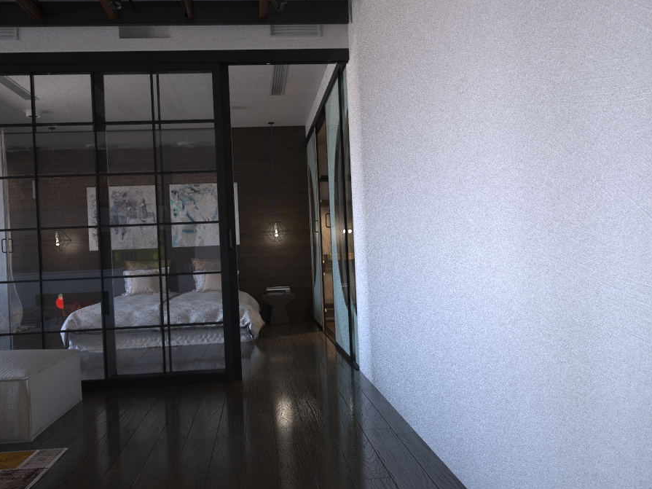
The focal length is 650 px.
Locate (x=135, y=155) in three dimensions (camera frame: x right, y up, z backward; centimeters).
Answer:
(-139, 65, -473)

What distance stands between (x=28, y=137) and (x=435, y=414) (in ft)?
11.6

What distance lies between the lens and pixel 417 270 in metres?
3.07

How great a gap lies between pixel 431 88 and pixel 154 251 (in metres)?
2.73

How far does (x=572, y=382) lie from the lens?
1.58 meters

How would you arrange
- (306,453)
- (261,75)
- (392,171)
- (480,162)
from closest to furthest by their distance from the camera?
(480,162) → (306,453) → (392,171) → (261,75)

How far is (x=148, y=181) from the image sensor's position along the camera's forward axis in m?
4.74

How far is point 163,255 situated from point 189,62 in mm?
1430

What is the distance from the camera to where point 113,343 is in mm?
4689

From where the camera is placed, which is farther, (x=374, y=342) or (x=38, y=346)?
(x=38, y=346)

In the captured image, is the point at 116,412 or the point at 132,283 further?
the point at 132,283

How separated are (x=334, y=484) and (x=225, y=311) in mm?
2387

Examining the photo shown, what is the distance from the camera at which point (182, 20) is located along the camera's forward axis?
454 centimetres

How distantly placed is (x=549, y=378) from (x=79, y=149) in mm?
3955

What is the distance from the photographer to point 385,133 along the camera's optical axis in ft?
12.1

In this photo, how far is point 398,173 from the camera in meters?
3.39

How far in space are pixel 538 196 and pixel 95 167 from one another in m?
3.75

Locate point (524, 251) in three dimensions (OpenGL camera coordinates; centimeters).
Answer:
(56, -2, -184)

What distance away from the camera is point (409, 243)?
10.6ft

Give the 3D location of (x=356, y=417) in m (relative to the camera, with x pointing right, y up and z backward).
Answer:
(0.17, -0.96, -3.58)

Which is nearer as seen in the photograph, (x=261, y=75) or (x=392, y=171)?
(x=392, y=171)

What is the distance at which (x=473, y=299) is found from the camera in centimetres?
228

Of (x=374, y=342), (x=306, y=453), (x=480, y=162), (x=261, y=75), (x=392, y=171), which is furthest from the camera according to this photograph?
(x=261, y=75)
